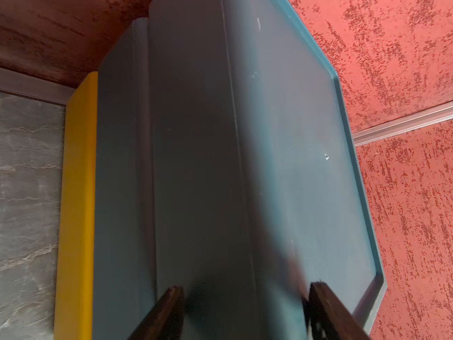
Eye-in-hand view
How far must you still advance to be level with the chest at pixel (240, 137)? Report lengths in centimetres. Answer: 2.1 centimetres
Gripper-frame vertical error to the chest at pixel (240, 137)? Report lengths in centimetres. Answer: up by 5.7 centimetres
